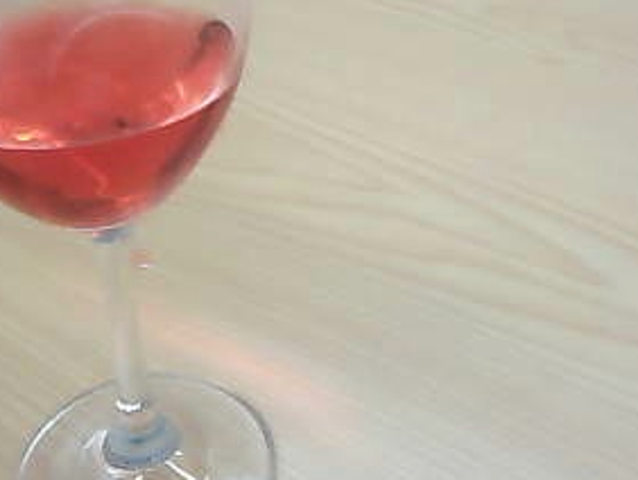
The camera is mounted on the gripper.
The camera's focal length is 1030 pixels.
Prompt: Is the distance from the camera to the spot at (123, 139) greater than the distance to the table @ (636, 250)? Return a boolean.
Response: false

Prompt: Tell me the distance between the table @ (636, 250) and the spot at (460, 32).
Response: 19.7 cm or so.

Prompt: Estimate how far from the lens the spot at (295, 241) is.
Response: About 40.3 cm.

Prompt: How far into the scene is the spot at (286, 193), counting from the camera?
Response: Depth: 42.9 cm.

Prompt: Camera distance of the spot at (159, 225)?
Response: I'd say 41.4 cm.

Prompt: depth of the spot at (467, 379)
Response: Approximately 34.0 cm.

Prompt: Camera distance of the spot at (460, 32)?
Response: The spot at (460, 32) sits about 54.7 cm away.

Prompt: what is distance between the spot at (458, 386) and the spot at (467, 379)
Response: They're about 0.5 cm apart.

